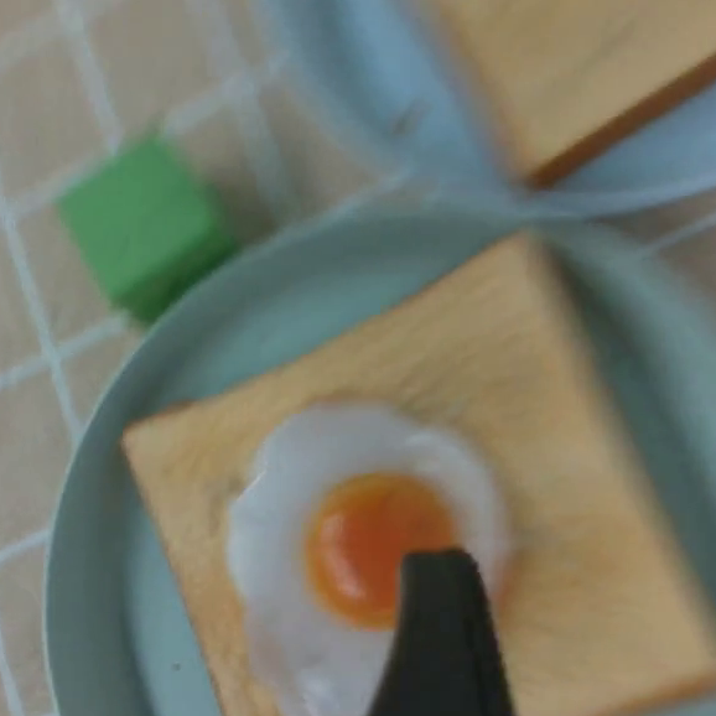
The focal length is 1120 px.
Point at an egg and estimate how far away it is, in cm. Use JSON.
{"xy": [371, 491], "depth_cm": 27.6}
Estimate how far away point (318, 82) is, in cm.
31.5
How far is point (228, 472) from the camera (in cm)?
29.0
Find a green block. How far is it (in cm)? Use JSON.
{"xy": [139, 212], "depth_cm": 29.8}
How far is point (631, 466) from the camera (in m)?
0.283
